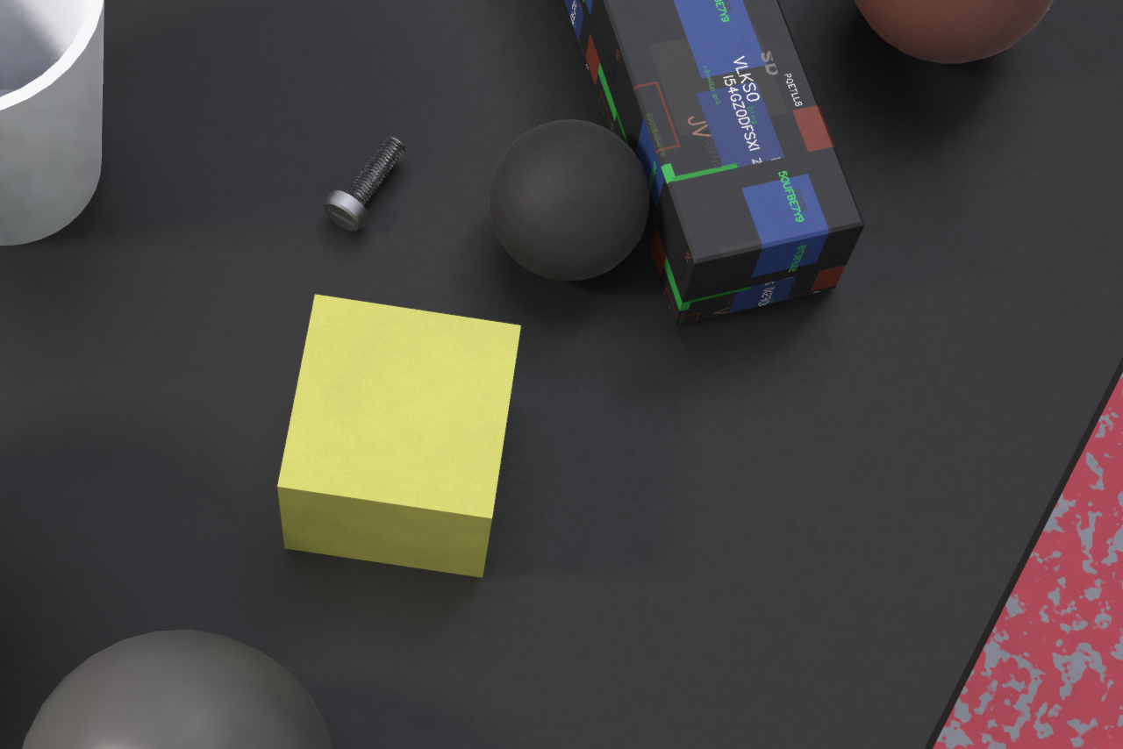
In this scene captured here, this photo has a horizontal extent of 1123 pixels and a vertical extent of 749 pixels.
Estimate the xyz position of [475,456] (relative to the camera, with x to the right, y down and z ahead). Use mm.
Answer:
(-19, 18, 462)

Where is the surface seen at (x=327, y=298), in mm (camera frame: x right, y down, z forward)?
(-53, -17, 474)

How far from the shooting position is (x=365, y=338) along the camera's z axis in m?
0.471

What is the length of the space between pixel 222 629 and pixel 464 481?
72 millimetres

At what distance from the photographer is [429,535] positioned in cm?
47.2

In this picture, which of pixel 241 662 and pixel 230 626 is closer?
pixel 241 662

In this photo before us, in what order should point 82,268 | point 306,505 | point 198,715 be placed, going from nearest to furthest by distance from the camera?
point 198,715, point 306,505, point 82,268

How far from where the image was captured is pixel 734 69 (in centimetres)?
51.4

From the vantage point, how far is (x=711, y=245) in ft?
1.621

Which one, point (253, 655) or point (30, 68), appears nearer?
point (253, 655)

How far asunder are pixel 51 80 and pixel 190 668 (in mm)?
131

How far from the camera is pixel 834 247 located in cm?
50.8

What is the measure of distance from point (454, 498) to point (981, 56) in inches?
7.55

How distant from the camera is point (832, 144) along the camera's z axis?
508 mm

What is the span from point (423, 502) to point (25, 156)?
0.396ft

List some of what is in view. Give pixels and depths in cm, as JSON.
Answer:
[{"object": "ball", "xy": [568, 200], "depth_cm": 49.5}, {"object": "block", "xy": [396, 436], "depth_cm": 46.2}]

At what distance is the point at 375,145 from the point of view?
53.9 centimetres

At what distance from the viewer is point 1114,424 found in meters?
1.270
